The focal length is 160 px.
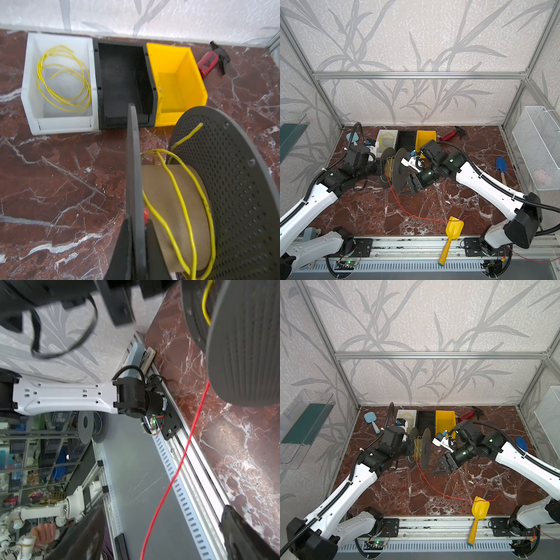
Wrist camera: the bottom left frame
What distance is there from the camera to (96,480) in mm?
836

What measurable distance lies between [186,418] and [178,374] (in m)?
0.118

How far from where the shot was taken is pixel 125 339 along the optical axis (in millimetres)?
639

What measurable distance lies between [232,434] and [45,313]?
60.6 cm

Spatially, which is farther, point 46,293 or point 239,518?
point 46,293

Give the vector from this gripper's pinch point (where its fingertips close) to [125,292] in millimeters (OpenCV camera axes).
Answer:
(-19, -112, -10)

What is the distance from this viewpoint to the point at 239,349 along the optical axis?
8.6cm

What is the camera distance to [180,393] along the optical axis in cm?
41.5

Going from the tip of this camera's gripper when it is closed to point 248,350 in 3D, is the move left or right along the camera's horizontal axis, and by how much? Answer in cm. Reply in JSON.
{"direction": "right", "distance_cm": 5.2}

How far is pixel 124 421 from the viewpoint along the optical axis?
64.5cm

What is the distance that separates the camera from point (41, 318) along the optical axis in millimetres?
523

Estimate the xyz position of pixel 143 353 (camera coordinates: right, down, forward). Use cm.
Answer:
(1.4, -19.5, 49.8)

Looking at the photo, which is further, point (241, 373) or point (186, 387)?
point (186, 387)

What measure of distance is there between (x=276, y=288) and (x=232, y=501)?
327 mm

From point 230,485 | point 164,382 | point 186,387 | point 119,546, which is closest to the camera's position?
point 230,485

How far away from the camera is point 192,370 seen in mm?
386

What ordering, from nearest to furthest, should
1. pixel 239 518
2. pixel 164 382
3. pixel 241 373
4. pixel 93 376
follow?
1. pixel 239 518
2. pixel 241 373
3. pixel 164 382
4. pixel 93 376

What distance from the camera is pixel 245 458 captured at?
27.0 cm

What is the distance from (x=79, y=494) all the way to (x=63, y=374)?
2.017 ft

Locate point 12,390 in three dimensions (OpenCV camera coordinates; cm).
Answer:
(-24.8, -5.5, 35.0)

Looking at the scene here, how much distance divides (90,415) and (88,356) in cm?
24.2

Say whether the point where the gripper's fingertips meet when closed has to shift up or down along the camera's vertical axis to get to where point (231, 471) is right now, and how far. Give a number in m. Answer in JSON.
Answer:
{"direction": "down", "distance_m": 0.045}

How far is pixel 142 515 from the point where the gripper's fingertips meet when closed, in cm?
48.5

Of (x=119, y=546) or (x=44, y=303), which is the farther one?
(x=119, y=546)

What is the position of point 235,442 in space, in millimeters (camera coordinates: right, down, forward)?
(189, 43, 287)

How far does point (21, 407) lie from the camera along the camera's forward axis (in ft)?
1.134

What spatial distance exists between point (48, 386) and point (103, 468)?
19.94 inches
